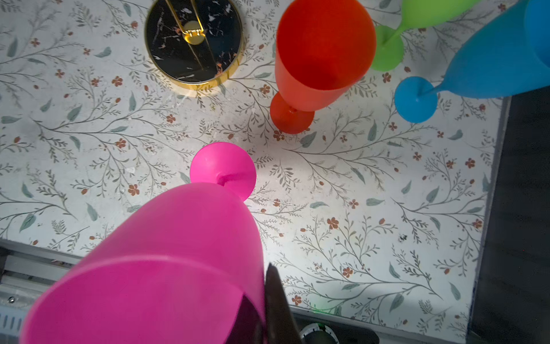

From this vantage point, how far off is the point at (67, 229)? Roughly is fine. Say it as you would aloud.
twelve inches
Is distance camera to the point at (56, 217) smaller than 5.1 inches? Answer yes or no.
no
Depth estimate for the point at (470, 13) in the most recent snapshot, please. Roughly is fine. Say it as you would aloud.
thirteen inches
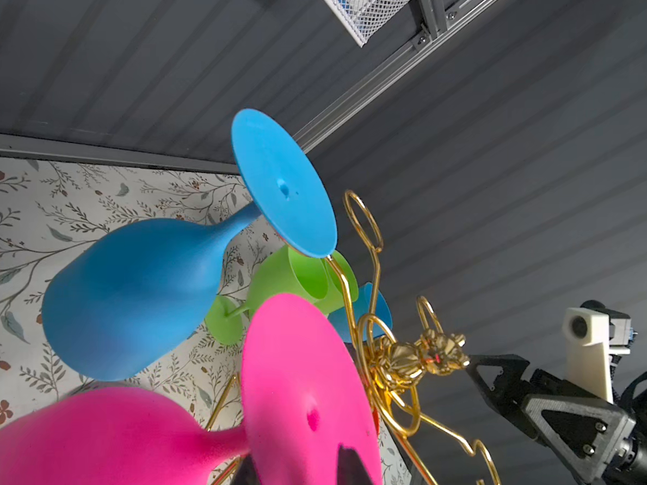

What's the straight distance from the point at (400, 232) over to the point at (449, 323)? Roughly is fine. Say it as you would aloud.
eight inches
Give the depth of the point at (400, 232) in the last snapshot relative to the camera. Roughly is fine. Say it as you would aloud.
thirty-two inches
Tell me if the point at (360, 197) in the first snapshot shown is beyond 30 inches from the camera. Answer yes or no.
no
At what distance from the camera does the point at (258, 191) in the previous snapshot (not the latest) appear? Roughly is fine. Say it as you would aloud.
thirteen inches
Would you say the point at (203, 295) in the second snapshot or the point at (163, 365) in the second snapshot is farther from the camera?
the point at (163, 365) in the second snapshot
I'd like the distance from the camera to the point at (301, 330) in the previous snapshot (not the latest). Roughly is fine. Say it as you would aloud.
twelve inches
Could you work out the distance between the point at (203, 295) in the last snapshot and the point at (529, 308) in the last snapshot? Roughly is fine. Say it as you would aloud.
twenty-eight inches
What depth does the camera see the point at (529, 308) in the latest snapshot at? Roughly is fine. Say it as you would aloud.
twenty-nine inches
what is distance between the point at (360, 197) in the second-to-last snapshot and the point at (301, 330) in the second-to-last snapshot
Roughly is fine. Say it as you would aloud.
nine inches
